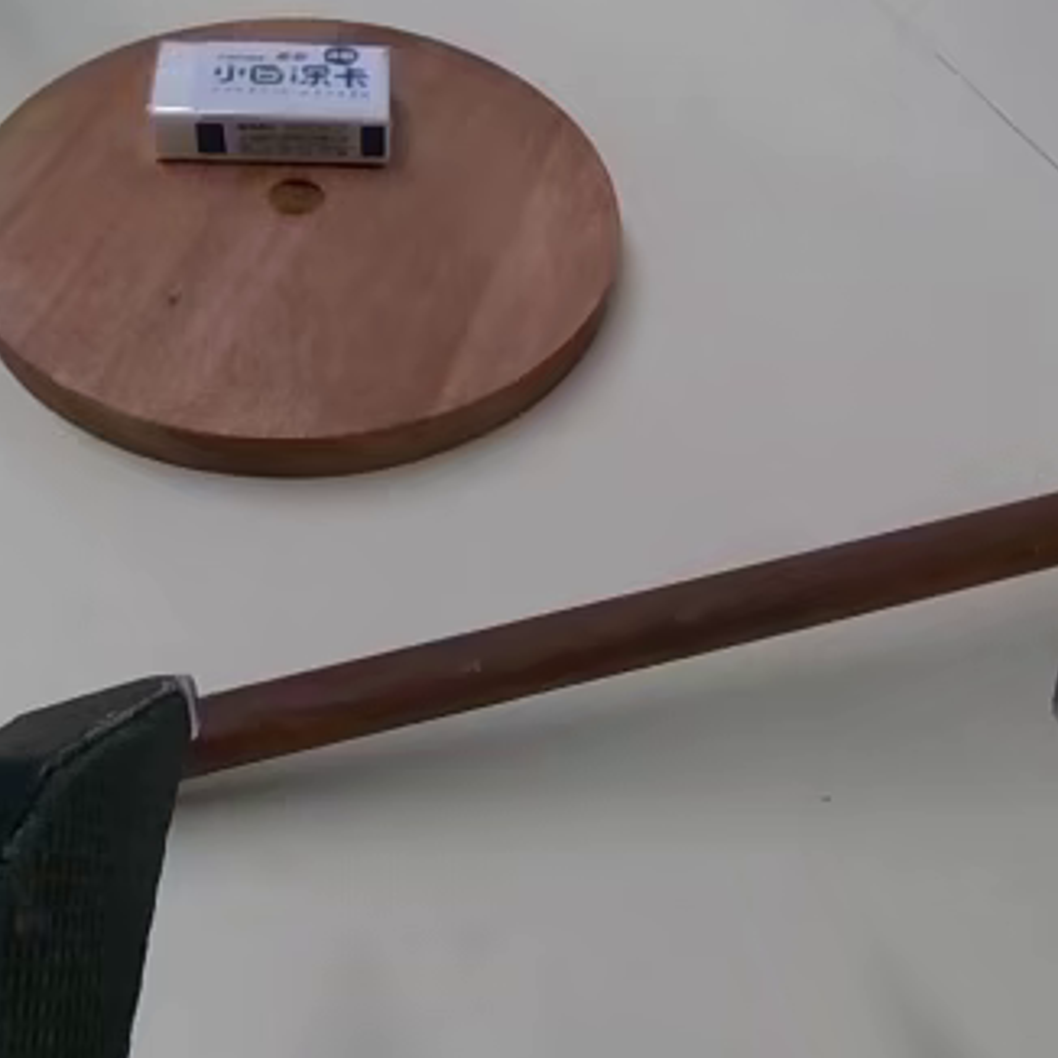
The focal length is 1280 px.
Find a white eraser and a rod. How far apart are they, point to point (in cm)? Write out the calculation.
White eraser: at (228, 98), depth ≈ 27.4 cm
Rod: at (358, 699), depth ≈ 19.6 cm
Difference in the image plane ≈ 12.8 cm
Depth difference = 27.4 − 19.6 = 7.8 cm
Total distance = √(difference in the image plane² + depth difference²) = √(12.8² + 7.8²) = 15.0 cm
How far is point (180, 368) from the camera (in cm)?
24.7
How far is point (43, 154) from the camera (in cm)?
28.2
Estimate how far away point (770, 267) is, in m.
0.300
